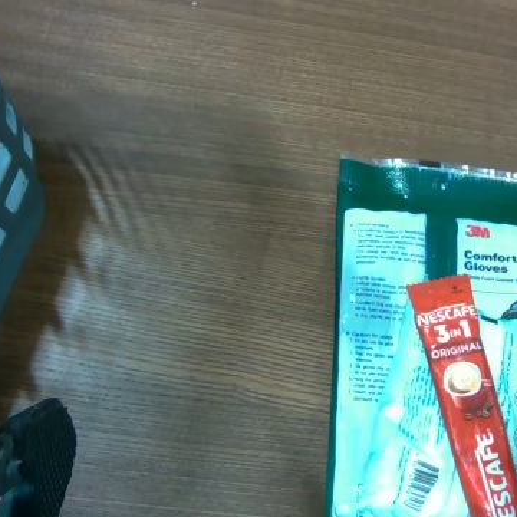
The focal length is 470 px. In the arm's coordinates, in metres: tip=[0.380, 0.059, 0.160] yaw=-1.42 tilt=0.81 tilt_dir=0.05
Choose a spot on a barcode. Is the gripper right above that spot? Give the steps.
Barcode: at (425, 473)
Where the gripper would land: (285, 427)
Offset right in the picture ≈ 0.067 m
Offset up in the picture ≈ -0.020 m
Picture right, in the arm's axes = (cos(yaw), sin(yaw)) = (cos(-1.42), sin(-1.42)) = (0.150, -0.989)
Picture up, in the arm's axes = (-sin(yaw), cos(yaw)) = (0.989, 0.150)
Move = offset right × picture right + offset up × picture up = 0.067 × (0.150, -0.989) + (-0.020) × (0.989, 0.150) = (-0.010, -0.069) m
Goal = tip + move = (0.380, 0.059) + (-0.010, -0.069) = (0.370, -0.010) m
Length of the move = √((-0.010)² + (-0.069)²) = 0.070 m
Lined up (within 0.02 m)? 0.070 ≥ 0.02, so no
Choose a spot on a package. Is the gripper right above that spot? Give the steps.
Package: at (438, 220)
Where the gripper would land: (285, 427)
Offset right in the picture ≈ 0.092 m
Offset up in the picture ≈ 0.123 m
Picture right, in the arm's axes = (cos(yaw), sin(yaw)) = (cos(-1.42), sin(-1.42)) = (0.150, -0.989)
Picture up, in the arm's axes = (-sin(yaw), cos(yaw)) = (0.989, 0.150)
Move = offset right × picture right + offset up × picture up = 0.092 × (0.150, -0.989) + 0.123 × (0.989, 0.150) = (0.135, -0.073) m
Goal = tip + move = (0.380, 0.059) + (0.135, -0.073) = (0.515, -0.014) m
Length of the move = √(0.135² + (-0.073)²) = 0.153 m
Lined up (within 0.02 m)? 0.153 ≥ 0.02, so no
